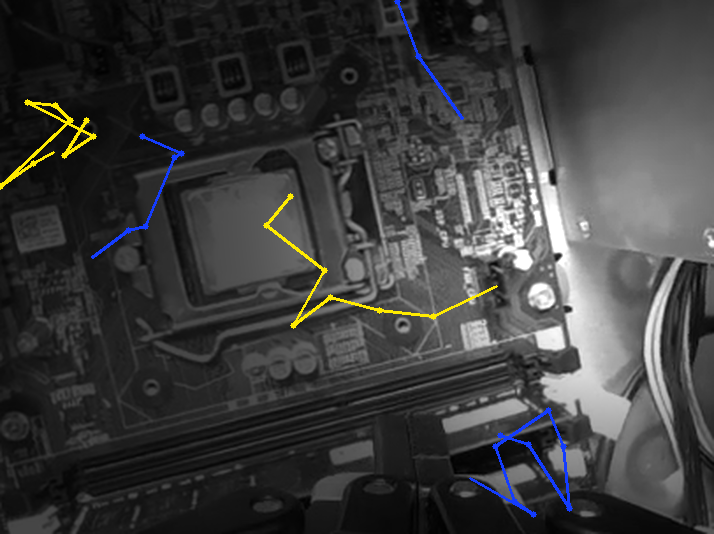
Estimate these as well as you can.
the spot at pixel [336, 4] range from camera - 19.5 cm
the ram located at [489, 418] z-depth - 18.7 cm
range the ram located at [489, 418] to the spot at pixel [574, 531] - 8.0 cm
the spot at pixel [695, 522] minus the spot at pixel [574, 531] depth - 11.5 cm
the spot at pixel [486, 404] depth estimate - 19.7 cm
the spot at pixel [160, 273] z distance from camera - 19.3 cm
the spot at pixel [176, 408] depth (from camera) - 20.2 cm
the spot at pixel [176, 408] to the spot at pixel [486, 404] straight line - 8.8 cm
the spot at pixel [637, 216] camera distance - 17.6 cm
